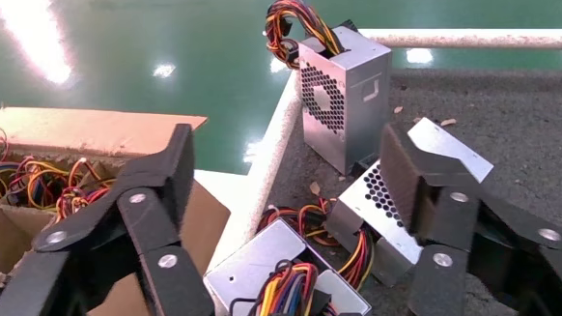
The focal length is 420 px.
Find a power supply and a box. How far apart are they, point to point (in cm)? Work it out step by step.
Power supply: at (343, 78), depth ~ 45.4 cm
Box: at (62, 135), depth ~ 58.5 cm
Gap across the image ~ 37.1 cm
Depth gap = 58.5 - 45.4 = 13.1 cm
Straight-line distance = sqrt(gap across the image**2 + depth gap**2) = sqrt(37.1**2 + 13.1**2) = 39.3 cm
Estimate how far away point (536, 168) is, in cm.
50.0
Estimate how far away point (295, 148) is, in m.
0.58
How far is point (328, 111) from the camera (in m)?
0.50
